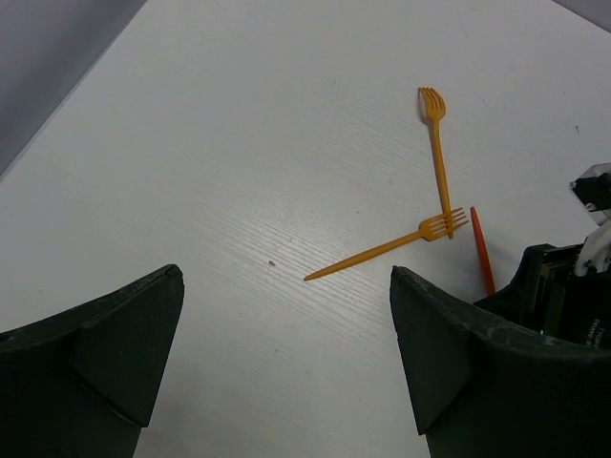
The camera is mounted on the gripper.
The range from the camera to the point at (410, 319) is 0.12 m.
The range from the camera to the point at (141, 229) is 0.34 m.
The range from the camera to the point at (379, 130) is 0.41 m.
The range from the camera to the point at (129, 224) is 0.34 m.
The range from the camera to the point at (379, 323) is 0.36 m.
The range from the camera to the point at (248, 105) is 0.39 m.
